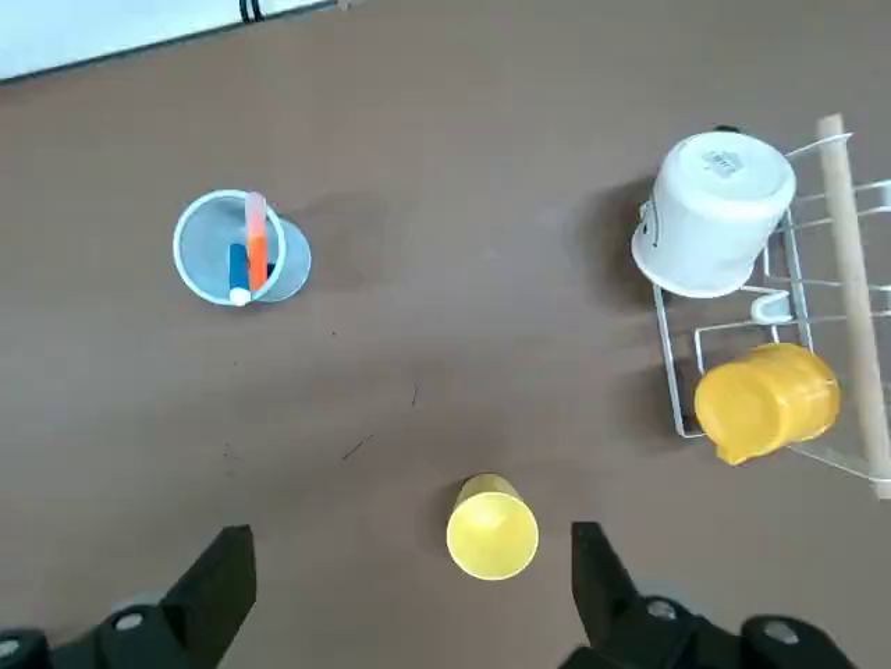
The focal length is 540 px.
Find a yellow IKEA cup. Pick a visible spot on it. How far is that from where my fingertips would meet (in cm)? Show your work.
Where the fingertips would meet: at (417, 526), depth ≈ 15.6 cm
Yellow IKEA cup: at (493, 528), depth ≈ 48.9 cm
Forward = object depth - fingertip depth = 48.9 - 15.6 = 33.3 cm
Right of the fingertips ≈ 5.0 cm
Down from the fingertips ≈ 12.0 cm
Distance = √(forward² + right² + down²) = √(33.3² + 5.0² + 12.0²) = 35.7 cm
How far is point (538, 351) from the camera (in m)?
0.52
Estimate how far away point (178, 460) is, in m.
0.53
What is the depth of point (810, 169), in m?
0.49
